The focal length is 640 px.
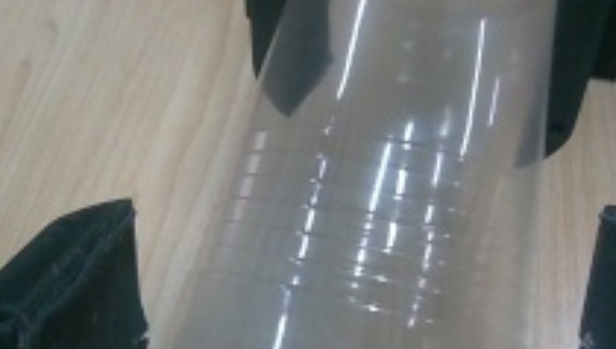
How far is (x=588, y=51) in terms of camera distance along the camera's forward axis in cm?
11.2

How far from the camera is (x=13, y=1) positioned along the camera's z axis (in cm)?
38.2

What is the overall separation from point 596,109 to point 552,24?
147 mm

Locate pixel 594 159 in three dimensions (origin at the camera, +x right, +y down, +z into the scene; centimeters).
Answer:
(10.2, -0.5, 22.7)

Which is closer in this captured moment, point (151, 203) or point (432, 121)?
point (432, 121)

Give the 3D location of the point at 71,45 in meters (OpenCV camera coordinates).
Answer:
(-0.124, -0.067, 0.340)

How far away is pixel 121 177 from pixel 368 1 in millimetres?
192

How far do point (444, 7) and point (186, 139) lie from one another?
0.19 meters

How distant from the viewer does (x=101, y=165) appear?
0.913ft

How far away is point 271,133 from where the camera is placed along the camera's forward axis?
3.90 inches

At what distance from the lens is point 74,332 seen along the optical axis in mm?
75

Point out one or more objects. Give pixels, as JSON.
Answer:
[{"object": "clear plastic cup", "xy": [388, 209]}]

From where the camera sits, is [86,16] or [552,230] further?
[86,16]

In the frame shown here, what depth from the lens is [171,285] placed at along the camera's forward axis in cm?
23.0

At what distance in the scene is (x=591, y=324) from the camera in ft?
0.32

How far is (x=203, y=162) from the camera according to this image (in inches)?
10.47

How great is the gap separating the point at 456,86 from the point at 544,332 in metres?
0.12
